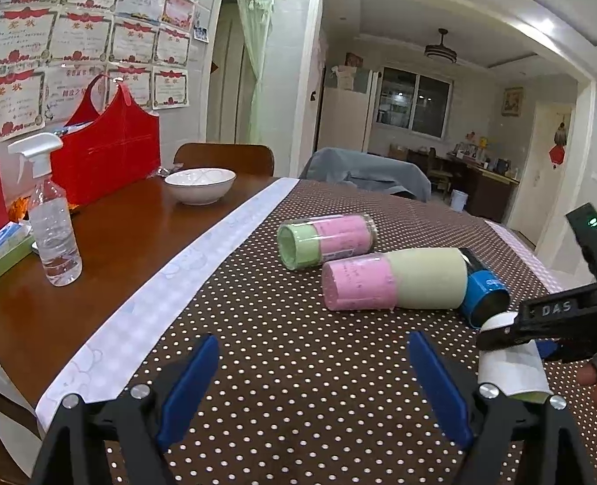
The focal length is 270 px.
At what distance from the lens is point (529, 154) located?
2.675 metres

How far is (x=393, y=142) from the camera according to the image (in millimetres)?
4613

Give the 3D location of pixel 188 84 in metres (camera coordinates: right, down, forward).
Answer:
(-0.576, -0.826, 1.157)

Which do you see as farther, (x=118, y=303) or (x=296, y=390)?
(x=118, y=303)

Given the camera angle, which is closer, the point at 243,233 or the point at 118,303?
the point at 118,303

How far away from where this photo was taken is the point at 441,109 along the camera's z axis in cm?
414.7

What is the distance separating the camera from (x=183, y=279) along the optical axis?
1.056 ft

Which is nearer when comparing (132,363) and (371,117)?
(132,363)

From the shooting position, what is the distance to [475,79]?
11.901ft

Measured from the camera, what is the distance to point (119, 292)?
0.284 metres

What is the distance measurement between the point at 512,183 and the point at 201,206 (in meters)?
4.265

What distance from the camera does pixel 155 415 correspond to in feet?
0.198

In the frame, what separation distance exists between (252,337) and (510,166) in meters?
4.615

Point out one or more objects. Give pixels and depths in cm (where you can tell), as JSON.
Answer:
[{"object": "brown dotted tablecloth", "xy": [289, 364], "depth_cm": 22.4}, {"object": "pink-green tube", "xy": [326, 240], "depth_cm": 34.9}, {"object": "spray bottle", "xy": [52, 227]}]

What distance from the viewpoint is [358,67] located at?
3343 millimetres

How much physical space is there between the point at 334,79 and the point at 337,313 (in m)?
3.861

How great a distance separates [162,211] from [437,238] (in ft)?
1.912

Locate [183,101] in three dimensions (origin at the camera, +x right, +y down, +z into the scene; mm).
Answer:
(-591, -725, 1169)
